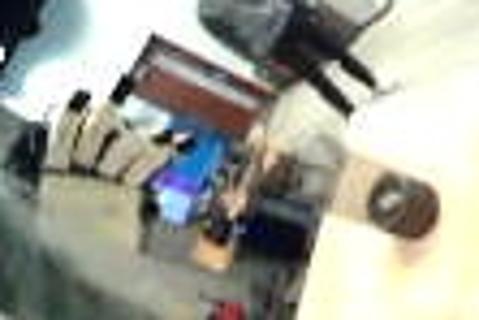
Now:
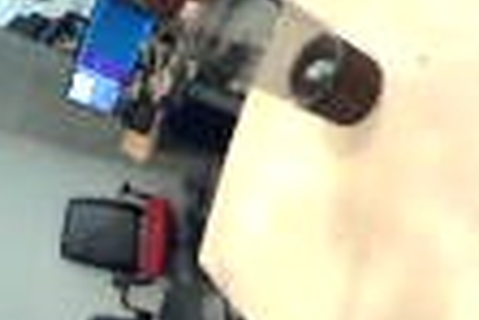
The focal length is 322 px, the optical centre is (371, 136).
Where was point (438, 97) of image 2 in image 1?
out of view
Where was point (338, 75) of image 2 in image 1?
[408, 204]
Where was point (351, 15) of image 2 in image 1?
[407, 149]
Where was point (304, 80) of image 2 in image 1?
[378, 209]
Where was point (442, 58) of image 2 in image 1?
out of view
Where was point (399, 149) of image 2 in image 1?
[461, 257]
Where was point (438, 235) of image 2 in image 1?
out of view
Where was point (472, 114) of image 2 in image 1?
out of view
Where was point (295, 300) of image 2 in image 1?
out of view
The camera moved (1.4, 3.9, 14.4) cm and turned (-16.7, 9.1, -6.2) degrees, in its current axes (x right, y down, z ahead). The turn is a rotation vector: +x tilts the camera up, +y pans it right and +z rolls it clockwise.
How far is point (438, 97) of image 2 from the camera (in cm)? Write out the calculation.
In image 1: out of view, so can't triangulate
Depth by eye ≈ 40.3 cm
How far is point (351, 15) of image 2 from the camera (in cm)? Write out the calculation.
In image 1: (407, 149)
Lens distortion: too large to triangulate
Depth by eye ≈ 57.5 cm
